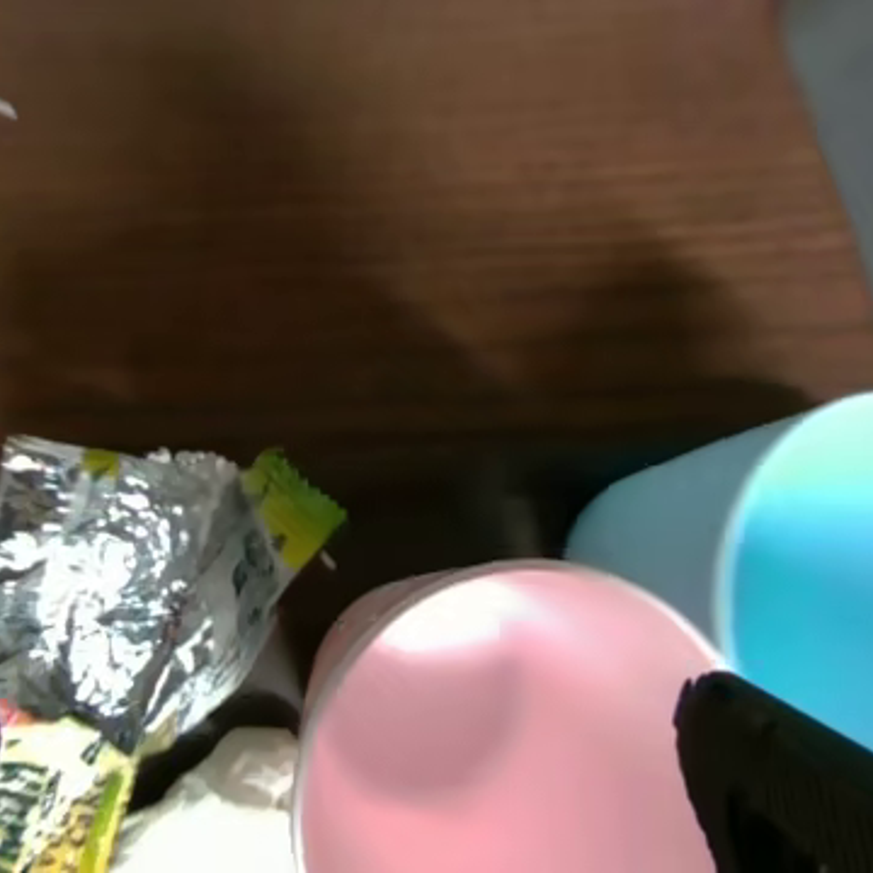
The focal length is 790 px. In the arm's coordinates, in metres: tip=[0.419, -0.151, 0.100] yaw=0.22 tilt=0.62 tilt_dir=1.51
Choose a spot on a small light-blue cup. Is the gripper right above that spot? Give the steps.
Small light-blue cup: at (862, 537)
Where the gripper would land: (256, 624)
Gap right in the picture ≈ 0.126 m
Gap up in the picture ≈ 0.022 m
Picture right, in the arm's axes = (cos(yaw), sin(yaw)) = (cos(0.22), sin(0.22)) = (0.976, 0.218)
Picture up, in the arm's axes = (-sin(yaw), cos(yaw)) = (-0.218, 0.976)
Move = gap right × picture right + gap up × picture up = 0.126 × (0.976, 0.218) + 0.022 × (-0.218, 0.976) = (0.118, 0.049) m
New position = tip + move = (0.419, -0.151) + (0.118, 0.049) = (0.537, -0.102) m
Distance to move = √(0.118² + 0.049²) = 0.128 m
Lined up (within 0.02 m)? 0.128 ≥ 0.02, so no
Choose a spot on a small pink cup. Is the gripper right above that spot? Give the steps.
Small pink cup: at (508, 668)
Where the gripper would land: (256, 624)
Gap right in the picture ≈ 0.063 m
Gap up in the picture ≈ -0.011 m
Picture right, in the arm's axes = (cos(yaw), sin(yaw)) = (cos(0.22), sin(0.22)) = (0.976, 0.218)
Picture up, in the arm's axes = (-sin(yaw), cos(yaw)) = (-0.218, 0.976)
Move = gap right × picture right + gap up × picture up = 0.063 × (0.976, 0.218) + (-0.011) × (-0.218, 0.976) = (0.064, 0.003) m
New position = tip + move = (0.419, -0.151) + (0.064, 0.003) = (0.483, -0.148) m
Distance to move = √(0.064² + 0.003²) = 0.064 m
Lined up (within 0.02 m)? 0.064 ≥ 0.02, so no
